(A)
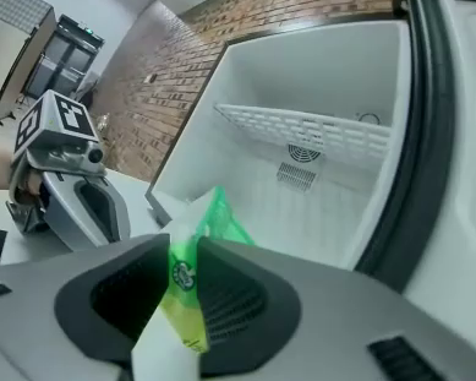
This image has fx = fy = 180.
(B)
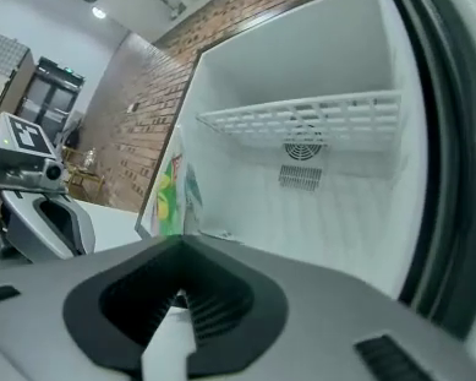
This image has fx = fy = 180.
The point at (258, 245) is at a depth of 40.5 centimetres.
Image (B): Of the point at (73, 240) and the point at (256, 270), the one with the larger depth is the point at (73, 240).
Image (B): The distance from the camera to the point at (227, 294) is 8.6 centimetres.
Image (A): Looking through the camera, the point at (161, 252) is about 10.1 centimetres away.
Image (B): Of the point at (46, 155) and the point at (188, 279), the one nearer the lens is the point at (188, 279).
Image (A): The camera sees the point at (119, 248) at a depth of 8.1 centimetres.
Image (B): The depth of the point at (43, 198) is 13.3 centimetres.
